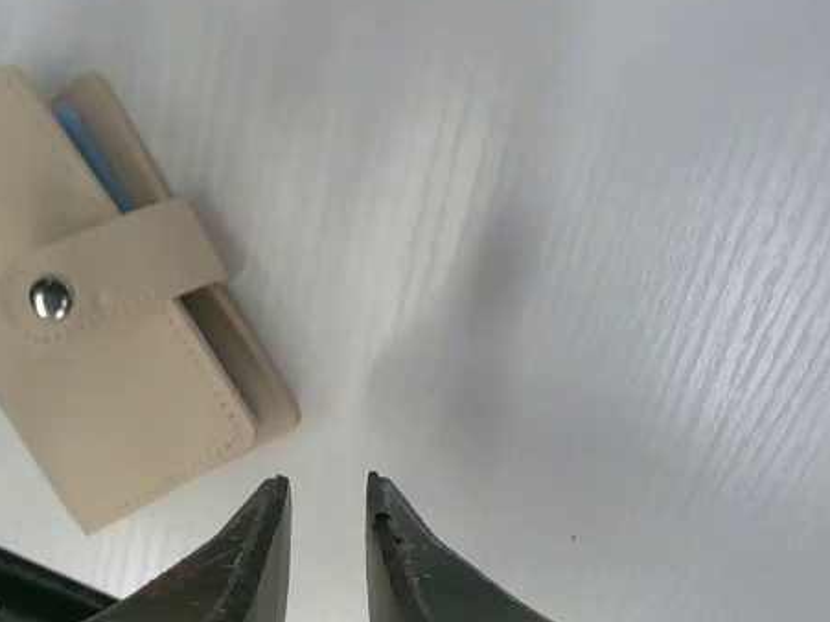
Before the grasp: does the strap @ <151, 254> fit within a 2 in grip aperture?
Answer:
yes
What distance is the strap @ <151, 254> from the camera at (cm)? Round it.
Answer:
17 cm
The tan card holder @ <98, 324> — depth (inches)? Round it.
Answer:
7 in
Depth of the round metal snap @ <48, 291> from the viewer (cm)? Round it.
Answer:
16 cm
